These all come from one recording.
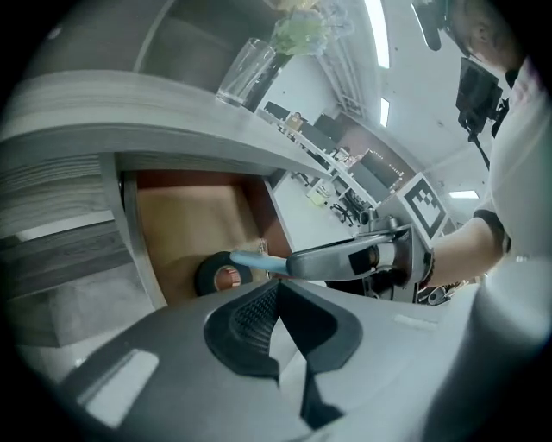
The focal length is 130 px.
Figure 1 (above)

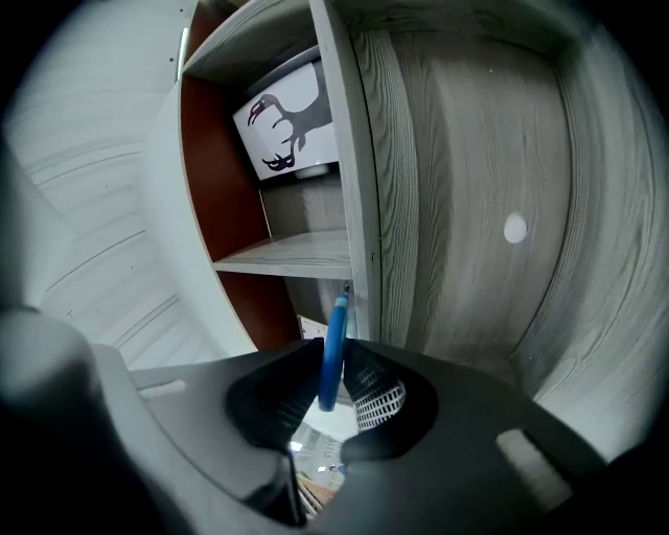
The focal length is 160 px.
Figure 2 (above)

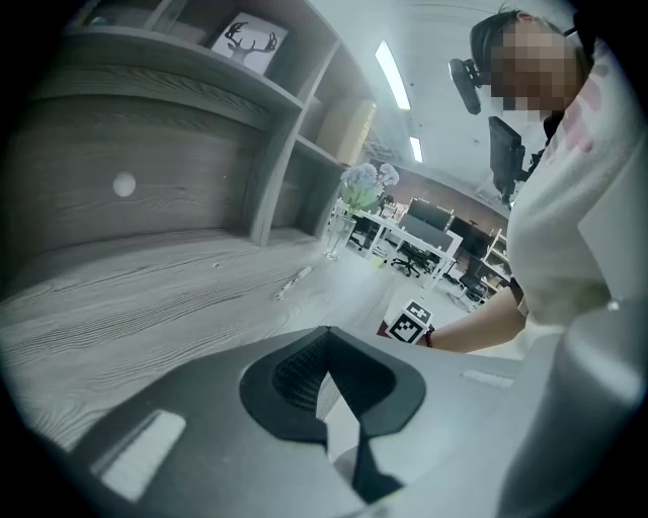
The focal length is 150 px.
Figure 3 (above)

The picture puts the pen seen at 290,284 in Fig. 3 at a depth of 11.2 inches.
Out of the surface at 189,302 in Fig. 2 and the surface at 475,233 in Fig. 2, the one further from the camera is the surface at 189,302 in Fig. 2.
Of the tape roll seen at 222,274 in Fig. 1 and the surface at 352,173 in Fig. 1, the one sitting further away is the surface at 352,173 in Fig. 1.
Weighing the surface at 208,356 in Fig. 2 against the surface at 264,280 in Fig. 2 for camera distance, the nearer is the surface at 264,280 in Fig. 2.
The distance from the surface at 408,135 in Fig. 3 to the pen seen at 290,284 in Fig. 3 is 161.7 inches.
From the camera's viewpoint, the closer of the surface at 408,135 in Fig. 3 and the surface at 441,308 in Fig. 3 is the surface at 441,308 in Fig. 3.
